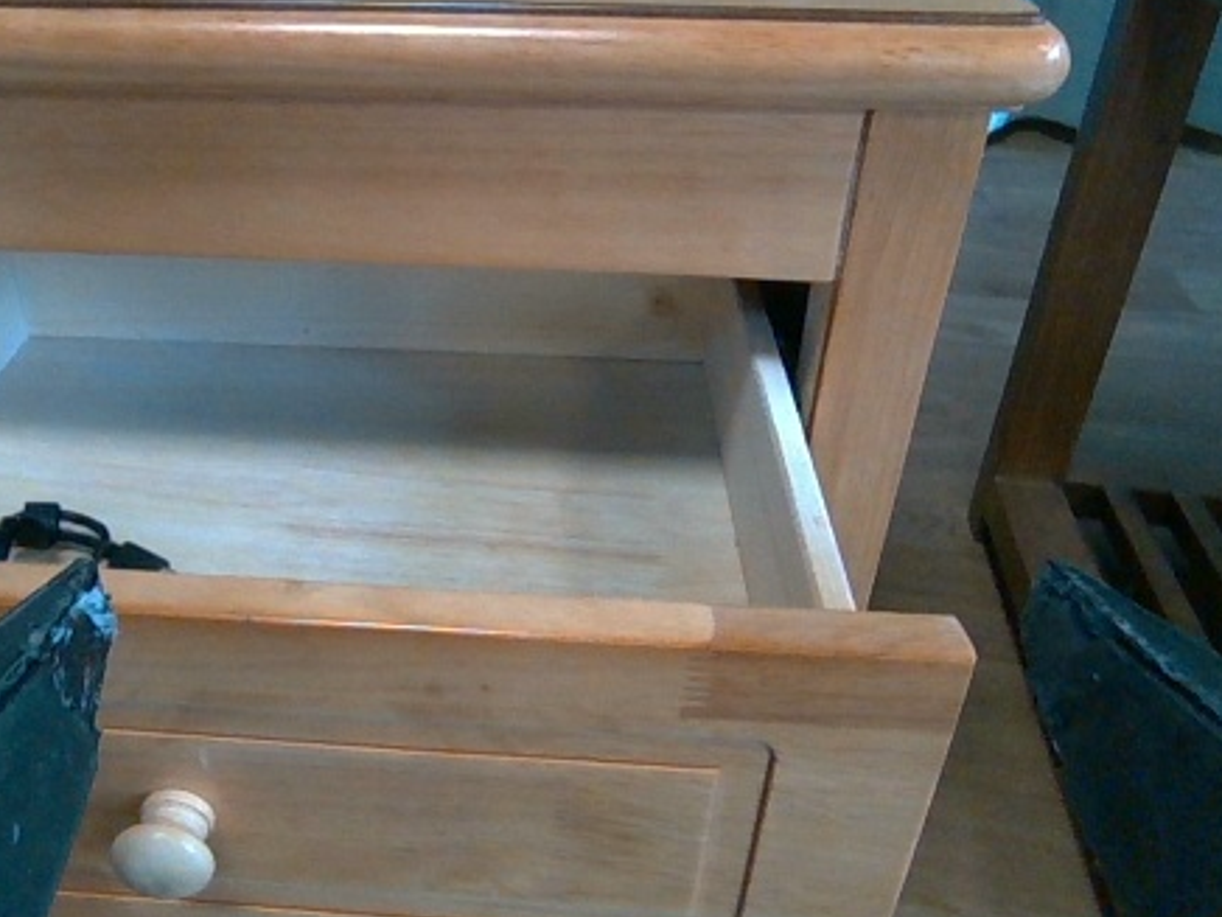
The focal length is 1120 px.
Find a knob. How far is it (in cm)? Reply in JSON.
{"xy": [163, 856], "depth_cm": 26.6}
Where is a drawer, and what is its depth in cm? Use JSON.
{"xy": [525, 694], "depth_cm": 25.1}
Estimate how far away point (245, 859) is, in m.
0.292
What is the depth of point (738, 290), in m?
0.443
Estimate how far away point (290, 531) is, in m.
0.432
